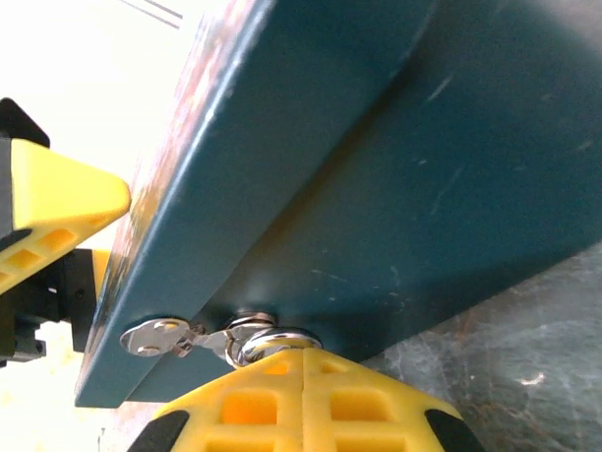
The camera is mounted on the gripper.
1. How far does the spot at [513, 281] lie from the point of view of this shot? No need to be exact.
8 cm
2. What distance is the spot at [20, 284] from the camera at? No need to be exact.
19 cm
3. If you measured from the camera, would the spot at [279, 411] or the spot at [344, 344] be closer?
The spot at [279, 411]
4. Compute the depth of the spot at [473, 219] in camera coordinates. No need to be exact.
7 cm
